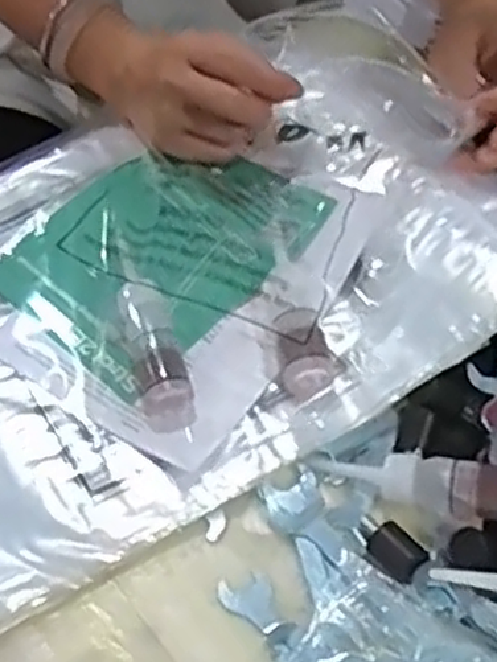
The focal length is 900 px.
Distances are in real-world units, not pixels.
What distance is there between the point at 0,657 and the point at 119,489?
0.096 meters

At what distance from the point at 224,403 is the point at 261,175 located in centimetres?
15.7

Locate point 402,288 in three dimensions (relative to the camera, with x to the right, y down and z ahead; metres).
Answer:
(0.081, -0.022, 0.495)

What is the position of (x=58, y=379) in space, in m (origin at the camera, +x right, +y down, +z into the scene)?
(-0.101, 0.026, 0.470)

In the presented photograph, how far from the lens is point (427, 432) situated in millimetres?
459

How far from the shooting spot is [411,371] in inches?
18.56

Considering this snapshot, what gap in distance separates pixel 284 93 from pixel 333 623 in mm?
297

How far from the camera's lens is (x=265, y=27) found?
59.2 cm

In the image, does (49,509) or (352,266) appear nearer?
(49,509)

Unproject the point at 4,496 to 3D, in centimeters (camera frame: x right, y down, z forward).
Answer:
(-12.1, 8.2, 43.2)

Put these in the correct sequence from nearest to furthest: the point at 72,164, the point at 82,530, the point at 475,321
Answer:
1. the point at 82,530
2. the point at 475,321
3. the point at 72,164

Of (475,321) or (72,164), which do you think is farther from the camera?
(72,164)

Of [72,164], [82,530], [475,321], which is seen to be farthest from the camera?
[72,164]

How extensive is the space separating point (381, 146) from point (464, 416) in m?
0.166

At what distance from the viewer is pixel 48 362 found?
0.477 meters

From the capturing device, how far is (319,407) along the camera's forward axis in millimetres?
460

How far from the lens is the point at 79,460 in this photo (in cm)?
44.5

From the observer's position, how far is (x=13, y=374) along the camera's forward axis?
47.1 cm

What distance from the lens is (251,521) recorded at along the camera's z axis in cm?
44.8

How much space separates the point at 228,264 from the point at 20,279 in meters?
0.133

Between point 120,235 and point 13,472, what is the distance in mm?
145

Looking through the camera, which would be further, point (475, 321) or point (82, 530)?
point (475, 321)

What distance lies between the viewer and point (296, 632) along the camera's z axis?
411 millimetres
